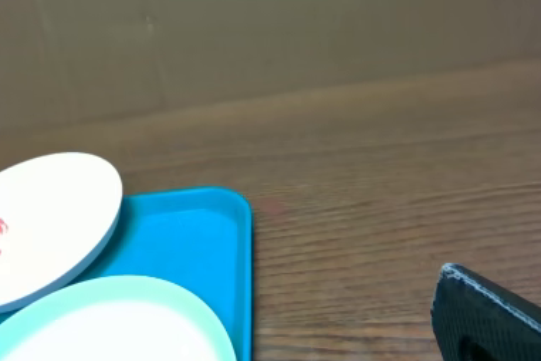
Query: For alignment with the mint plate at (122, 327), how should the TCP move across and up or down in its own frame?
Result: Left 6.1 centimetres, down 18.8 centimetres.
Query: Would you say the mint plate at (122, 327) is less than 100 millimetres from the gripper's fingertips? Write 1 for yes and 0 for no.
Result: 0
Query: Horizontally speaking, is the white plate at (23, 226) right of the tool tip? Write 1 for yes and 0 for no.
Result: 0
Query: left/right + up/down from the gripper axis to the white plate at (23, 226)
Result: Left 17.9 centimetres, down 20.3 centimetres.
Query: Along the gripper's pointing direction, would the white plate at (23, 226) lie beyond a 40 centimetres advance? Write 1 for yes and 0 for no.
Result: 0
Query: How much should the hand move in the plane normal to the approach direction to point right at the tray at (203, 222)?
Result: Left 0.8 centimetres, down 17.8 centimetres.
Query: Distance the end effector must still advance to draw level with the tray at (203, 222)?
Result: 25.8 centimetres.
